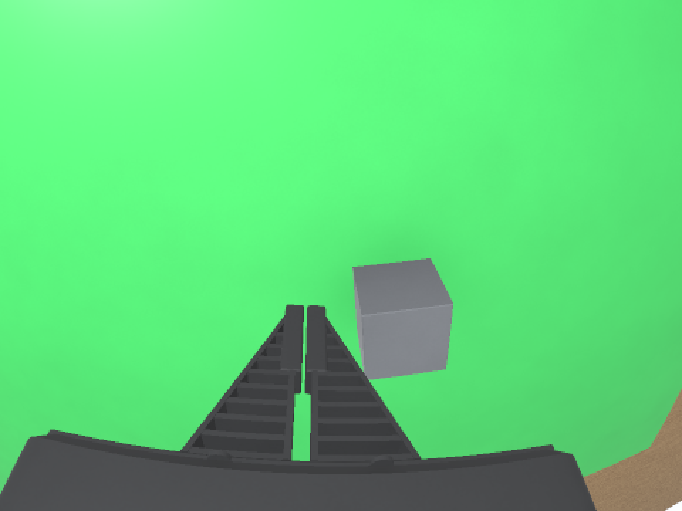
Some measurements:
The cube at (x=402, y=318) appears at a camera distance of 5.6 in.
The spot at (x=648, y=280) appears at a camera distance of 7.5 in.
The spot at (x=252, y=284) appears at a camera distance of 6.7 in.
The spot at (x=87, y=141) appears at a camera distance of 5.2 in.
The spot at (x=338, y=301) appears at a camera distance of 7.0 in.
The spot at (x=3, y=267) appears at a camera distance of 6.1 in.
